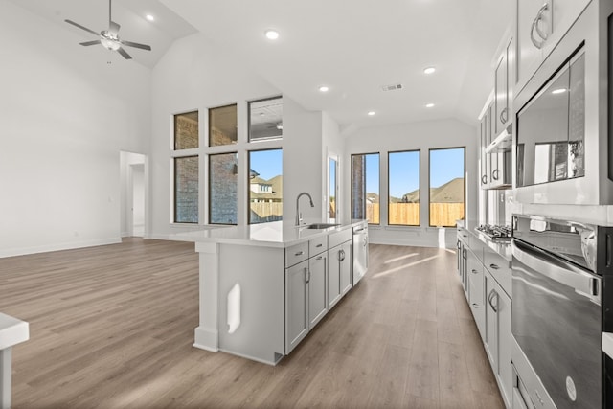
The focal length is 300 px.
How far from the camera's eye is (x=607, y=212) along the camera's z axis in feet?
1.92

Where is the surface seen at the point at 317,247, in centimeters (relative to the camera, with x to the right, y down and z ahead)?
(9, 37, 255)

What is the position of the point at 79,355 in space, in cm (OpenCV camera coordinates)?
(-166, 110, 217)

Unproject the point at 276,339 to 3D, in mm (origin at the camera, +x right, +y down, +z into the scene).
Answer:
(-207, 929, 2045)

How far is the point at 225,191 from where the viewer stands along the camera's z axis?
8055 mm

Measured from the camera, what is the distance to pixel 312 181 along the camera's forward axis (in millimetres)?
6395

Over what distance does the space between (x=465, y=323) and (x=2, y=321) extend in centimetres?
312

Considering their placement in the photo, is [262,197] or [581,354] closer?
[581,354]

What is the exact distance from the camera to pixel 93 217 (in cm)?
731

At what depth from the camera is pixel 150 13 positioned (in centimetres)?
718

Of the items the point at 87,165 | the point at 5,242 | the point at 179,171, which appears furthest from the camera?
the point at 179,171

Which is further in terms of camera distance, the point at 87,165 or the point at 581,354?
the point at 87,165

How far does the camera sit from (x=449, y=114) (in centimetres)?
656

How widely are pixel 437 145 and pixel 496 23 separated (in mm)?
4306

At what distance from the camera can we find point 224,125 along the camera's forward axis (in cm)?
806

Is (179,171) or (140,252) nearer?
(140,252)

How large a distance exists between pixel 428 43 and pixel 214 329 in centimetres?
393

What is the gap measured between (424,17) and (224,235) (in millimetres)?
3079

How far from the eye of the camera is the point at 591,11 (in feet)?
2.07

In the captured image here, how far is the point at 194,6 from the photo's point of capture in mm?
3057

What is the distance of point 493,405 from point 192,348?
2.02m

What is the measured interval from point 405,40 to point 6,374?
167 inches

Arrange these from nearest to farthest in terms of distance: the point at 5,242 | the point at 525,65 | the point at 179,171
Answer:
the point at 525,65
the point at 5,242
the point at 179,171
